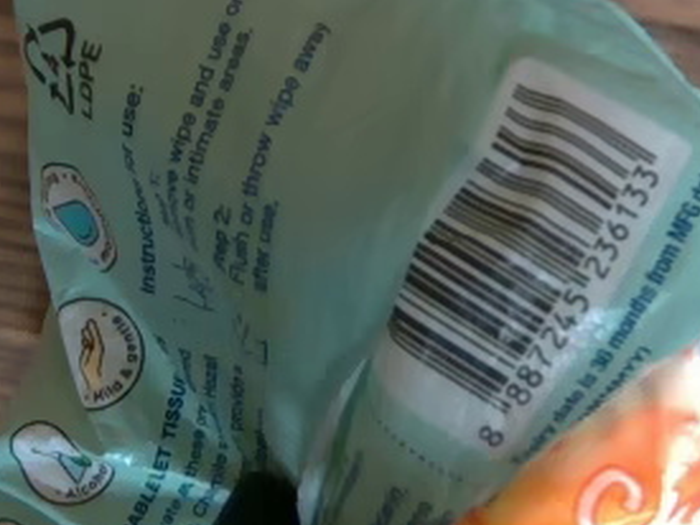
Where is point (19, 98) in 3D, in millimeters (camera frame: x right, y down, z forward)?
(-47, -23, 115)

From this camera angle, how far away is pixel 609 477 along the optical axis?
0.360 ft

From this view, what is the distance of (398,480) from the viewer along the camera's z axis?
7.4 centimetres

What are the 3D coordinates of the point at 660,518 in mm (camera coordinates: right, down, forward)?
(41, 34, 113)

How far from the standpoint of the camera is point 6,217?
0.412 ft

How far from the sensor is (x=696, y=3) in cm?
10.6

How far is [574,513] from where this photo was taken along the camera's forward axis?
11.2cm

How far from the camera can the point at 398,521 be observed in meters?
0.074

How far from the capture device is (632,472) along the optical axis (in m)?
0.109

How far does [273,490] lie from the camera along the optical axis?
0.288ft

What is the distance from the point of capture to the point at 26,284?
0.131 meters
